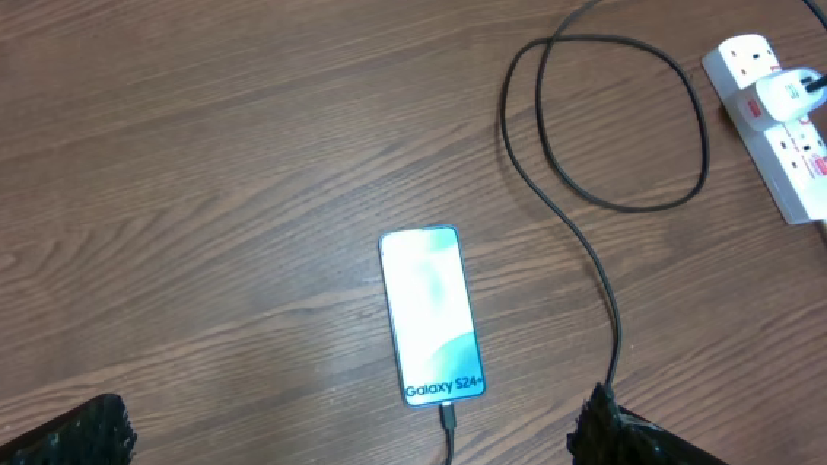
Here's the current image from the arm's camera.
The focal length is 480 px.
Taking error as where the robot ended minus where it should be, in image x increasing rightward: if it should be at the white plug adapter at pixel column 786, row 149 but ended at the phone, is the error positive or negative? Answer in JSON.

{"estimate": "negative"}

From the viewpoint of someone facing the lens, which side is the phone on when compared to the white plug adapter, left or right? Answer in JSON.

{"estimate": "right"}

